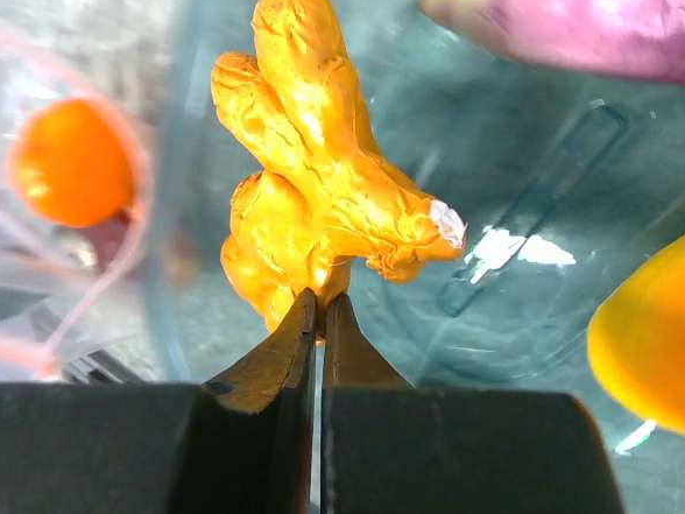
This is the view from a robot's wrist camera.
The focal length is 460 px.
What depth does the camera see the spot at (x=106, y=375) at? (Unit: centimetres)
Looks like 57.0 centimetres.
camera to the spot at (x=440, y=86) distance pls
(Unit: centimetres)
It's roughly 19.0 centimetres from the lens.
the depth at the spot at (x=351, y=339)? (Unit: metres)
I'd say 0.102 metres.
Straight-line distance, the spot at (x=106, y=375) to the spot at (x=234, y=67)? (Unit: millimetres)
My estimate is 549 millimetres.
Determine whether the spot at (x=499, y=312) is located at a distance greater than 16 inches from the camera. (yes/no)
No
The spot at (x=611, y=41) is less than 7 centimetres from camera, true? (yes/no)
No
